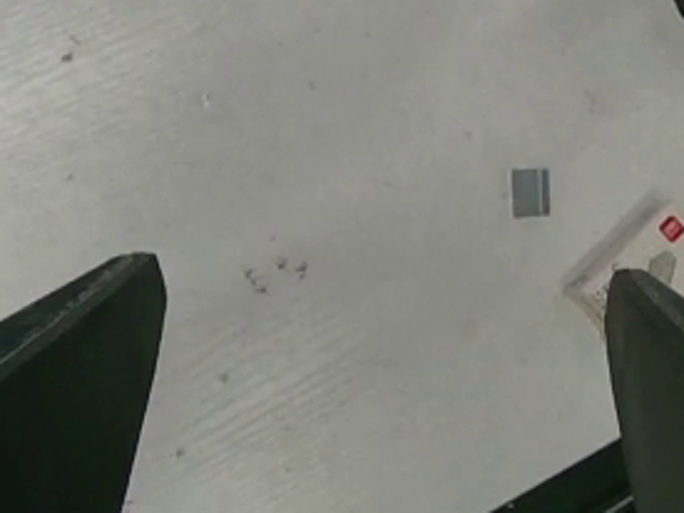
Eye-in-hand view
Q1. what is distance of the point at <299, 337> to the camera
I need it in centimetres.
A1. 35.3 cm

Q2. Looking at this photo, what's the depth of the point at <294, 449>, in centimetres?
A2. 35.6 cm

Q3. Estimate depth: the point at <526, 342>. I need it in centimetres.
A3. 37.2 cm

